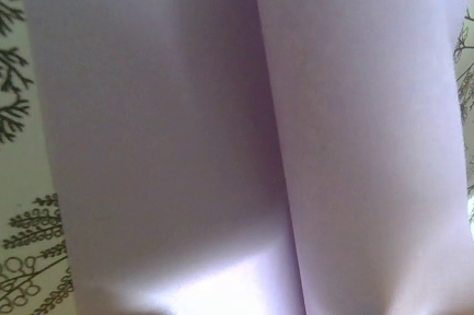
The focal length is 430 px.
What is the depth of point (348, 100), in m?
0.071
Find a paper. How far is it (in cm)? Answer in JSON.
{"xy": [354, 16], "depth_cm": 6.5}
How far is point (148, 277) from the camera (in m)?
0.082
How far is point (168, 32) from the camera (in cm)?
6.6
